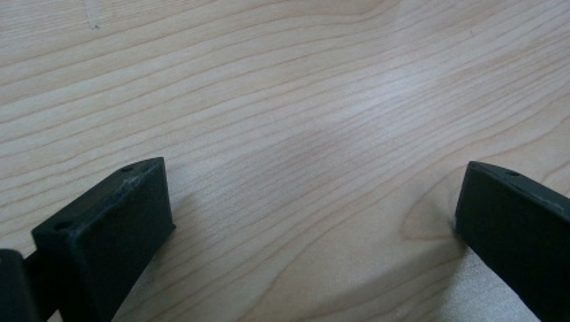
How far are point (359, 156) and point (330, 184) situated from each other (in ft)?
0.053

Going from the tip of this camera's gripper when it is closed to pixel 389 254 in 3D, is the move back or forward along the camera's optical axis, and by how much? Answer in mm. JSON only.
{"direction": "back", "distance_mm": 19}

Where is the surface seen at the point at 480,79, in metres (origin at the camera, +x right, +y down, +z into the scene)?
(0.084, -0.035, 0.124)

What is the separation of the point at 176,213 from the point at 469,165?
0.301ft

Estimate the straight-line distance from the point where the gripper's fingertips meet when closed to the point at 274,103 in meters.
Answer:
0.034

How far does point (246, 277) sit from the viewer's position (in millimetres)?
91

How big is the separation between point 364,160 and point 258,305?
0.061 metres

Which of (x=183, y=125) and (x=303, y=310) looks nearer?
(x=303, y=310)

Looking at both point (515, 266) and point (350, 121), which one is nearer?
point (515, 266)

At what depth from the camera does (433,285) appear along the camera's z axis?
0.092 m

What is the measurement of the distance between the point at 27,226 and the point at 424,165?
139 mm

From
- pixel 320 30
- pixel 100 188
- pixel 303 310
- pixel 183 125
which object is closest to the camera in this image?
pixel 100 188

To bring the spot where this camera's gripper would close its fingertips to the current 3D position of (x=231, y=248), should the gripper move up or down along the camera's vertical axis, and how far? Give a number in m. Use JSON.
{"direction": "down", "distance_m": 0.021}

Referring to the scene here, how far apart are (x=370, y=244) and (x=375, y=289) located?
0.044 ft

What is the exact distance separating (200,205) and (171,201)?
1.0 cm

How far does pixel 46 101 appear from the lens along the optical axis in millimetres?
116

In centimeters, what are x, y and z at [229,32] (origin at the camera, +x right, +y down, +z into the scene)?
(-2.6, -5.9, 13.3)

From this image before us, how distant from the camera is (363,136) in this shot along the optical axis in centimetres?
11.2

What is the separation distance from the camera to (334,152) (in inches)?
4.29

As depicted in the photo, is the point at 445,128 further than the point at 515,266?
Yes

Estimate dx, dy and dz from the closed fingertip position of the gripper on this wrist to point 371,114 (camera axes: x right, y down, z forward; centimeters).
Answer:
(2.5, -2.6, 0.2)

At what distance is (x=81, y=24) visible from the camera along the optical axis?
5.23 inches

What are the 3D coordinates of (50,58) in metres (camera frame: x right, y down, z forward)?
(-0.101, -0.044, 0.124)

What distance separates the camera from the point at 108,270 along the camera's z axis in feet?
0.197

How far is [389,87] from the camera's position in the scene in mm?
121

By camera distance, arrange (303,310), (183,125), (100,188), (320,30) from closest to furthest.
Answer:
(100,188)
(303,310)
(183,125)
(320,30)

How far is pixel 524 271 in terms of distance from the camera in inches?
2.59
